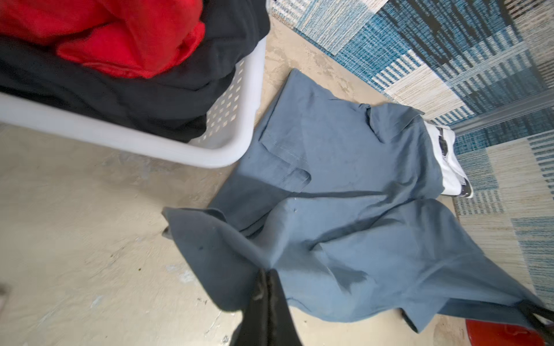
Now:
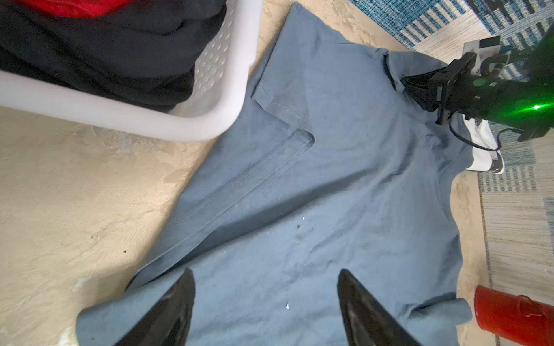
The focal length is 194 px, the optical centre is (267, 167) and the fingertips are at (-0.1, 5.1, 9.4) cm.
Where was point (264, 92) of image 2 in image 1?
[269, 136]
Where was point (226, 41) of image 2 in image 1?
[237, 93]
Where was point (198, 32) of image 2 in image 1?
[217, 87]
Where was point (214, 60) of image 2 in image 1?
[226, 106]
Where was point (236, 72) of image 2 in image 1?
[245, 116]
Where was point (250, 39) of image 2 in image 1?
[255, 91]
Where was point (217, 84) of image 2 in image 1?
[230, 124]
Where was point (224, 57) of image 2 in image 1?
[236, 104]
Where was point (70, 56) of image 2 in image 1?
[124, 105]
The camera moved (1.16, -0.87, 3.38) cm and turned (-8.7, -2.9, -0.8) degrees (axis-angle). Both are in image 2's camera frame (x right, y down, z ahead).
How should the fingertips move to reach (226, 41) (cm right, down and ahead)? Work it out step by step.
In image 1: (237, 93)
Lens distortion: small
Without the rotation = (237, 93) rotated by (8.7, 2.9, 0.8) degrees = (246, 57)
Shift in x = 246 - 226 = 20 px
Pixels from centre = 246 - 267 = -21 px
Depth = (focal length * move right - pixels from centre * move ahead) / shift = (194 * 1.16 - (-21) * 3.38) / 20 = (225.04 - (-70.98)) / 20 = 296.02 / 20 = 14.8 cm
Right of the camera ~ -3.1 cm
Down from the camera ~ -9.0 cm
From the fingertips = (right, down, depth) - fingertips = (-3.1, -9.0, 14.8) - (-0.1, 5.1, 9.4) = (-3.0, -14.1, 5.4) cm
If I closed now, would that point be between the fingertips? no
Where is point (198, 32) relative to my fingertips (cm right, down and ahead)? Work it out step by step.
In image 1: (217, 87)
Lens distortion: small
Without the rotation = (217, 87) rotated by (8.7, 2.9, 0.8) degrees = (225, 50)
Shift in x = 225 - 198 = 27 px
Pixels from centre = 225 - 267 = -42 px
Depth = (focal length * move right - pixels from centre * move ahead) / shift = (194 * 1.16 - (-42) * 3.38) / 27 = (225.04 - (-141.96)) / 27 = 367 / 27 = 13.6 cm
Right of the camera ~ -4.8 cm
Down from the camera ~ -8.9 cm
From the fingertips = (right, down, depth) - fingertips = (-4.8, -8.9, 13.6) - (-0.1, 5.1, 9.4) = (-4.7, -14.0, 4.2) cm
If I closed now, would that point be between the fingertips? no
